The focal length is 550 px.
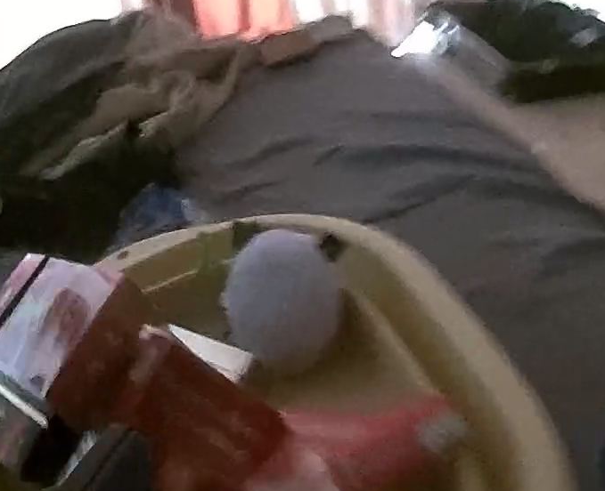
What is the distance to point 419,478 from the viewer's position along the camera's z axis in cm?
16.8

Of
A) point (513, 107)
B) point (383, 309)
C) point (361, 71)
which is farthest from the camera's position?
point (513, 107)

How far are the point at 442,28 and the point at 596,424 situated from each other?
172.8cm

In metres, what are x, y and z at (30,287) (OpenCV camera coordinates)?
(-0.107, 0.015, 0.196)

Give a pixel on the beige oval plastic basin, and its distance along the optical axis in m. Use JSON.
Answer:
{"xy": [533, 463], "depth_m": 0.155}

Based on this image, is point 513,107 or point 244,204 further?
point 513,107

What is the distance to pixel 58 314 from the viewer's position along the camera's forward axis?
0.594ft

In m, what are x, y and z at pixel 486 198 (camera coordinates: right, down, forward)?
(0.109, -0.028, 0.313)

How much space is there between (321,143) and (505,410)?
276 millimetres

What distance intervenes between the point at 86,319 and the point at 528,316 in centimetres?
18.7

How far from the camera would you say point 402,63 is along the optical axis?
500mm

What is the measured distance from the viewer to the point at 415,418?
176mm

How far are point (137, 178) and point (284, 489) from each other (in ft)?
0.954

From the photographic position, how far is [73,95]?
0.428 m

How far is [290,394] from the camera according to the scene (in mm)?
223

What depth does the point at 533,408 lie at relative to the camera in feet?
0.562

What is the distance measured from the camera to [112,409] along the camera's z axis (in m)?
0.172

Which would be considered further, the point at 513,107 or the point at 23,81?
the point at 513,107
